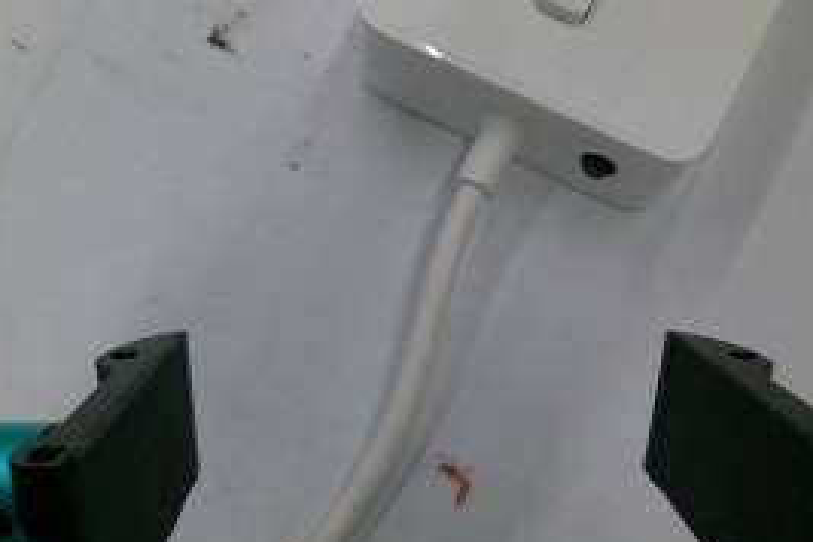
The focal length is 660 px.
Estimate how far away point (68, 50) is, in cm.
18.6
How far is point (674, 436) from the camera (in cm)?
10.3
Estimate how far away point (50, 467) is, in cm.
6.9
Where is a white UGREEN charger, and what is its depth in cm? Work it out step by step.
Pixel: (613, 74)
Endpoints: (400, 103), (729, 103)
Apparent span = 729 - 400 = 329 px
Actual span ≈ 7.7 cm
Distance from the camera = focal length · actual span / apparent span = 660 · 7.7 / 329 = 15.4 cm
